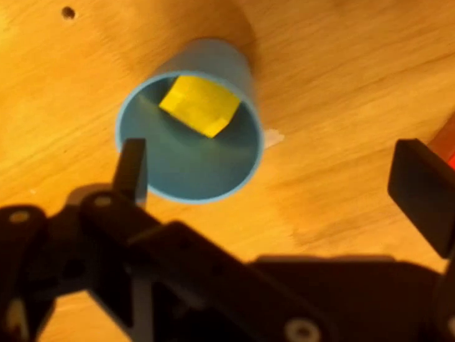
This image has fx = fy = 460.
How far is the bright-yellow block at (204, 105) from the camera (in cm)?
26.1
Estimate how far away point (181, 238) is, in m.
0.09
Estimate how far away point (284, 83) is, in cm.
29.5
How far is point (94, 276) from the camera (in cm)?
11.5
